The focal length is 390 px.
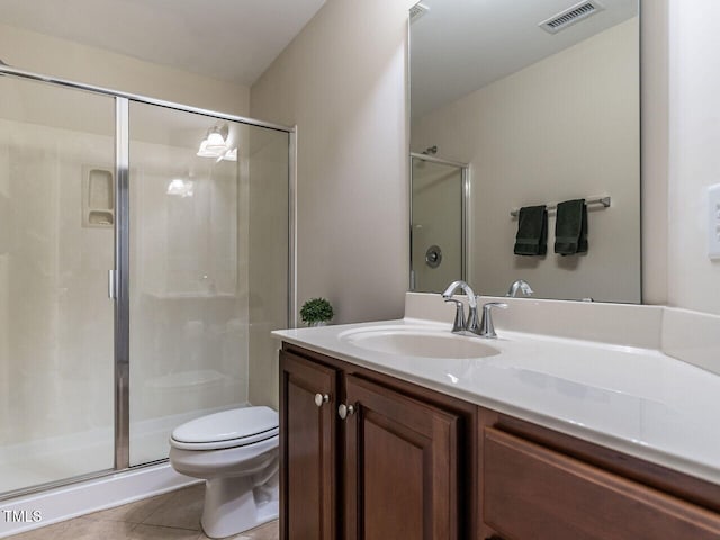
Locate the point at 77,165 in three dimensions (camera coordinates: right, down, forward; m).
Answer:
(-1.60, -0.59, 2.23)

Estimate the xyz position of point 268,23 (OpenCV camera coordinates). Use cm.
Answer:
(-50, -135, 215)

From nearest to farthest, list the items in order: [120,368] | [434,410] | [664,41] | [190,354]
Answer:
[434,410] < [664,41] < [120,368] < [190,354]

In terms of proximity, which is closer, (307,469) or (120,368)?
(307,469)

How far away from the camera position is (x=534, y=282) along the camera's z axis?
112 cm

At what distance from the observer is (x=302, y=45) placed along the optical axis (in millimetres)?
2221

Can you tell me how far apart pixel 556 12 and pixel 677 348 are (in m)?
0.92

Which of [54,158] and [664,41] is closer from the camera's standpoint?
[664,41]

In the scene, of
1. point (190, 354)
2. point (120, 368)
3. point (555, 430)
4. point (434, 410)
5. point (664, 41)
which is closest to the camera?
point (555, 430)

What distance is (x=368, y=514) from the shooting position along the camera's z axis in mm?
821

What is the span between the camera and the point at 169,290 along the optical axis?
94.0 inches

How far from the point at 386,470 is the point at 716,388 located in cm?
56

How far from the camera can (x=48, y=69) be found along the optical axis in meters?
2.27

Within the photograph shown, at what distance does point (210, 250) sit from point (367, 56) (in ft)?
4.90

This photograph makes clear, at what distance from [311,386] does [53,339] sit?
2009mm

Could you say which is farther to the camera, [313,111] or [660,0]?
[313,111]

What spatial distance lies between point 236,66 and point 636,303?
8.74 feet

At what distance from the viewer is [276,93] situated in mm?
2539

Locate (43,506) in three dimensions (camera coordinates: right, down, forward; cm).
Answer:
(-135, 101, 168)

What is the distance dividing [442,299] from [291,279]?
3.99 feet

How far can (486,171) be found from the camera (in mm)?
1275

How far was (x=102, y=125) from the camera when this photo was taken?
2.12 meters

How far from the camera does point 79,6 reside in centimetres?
201
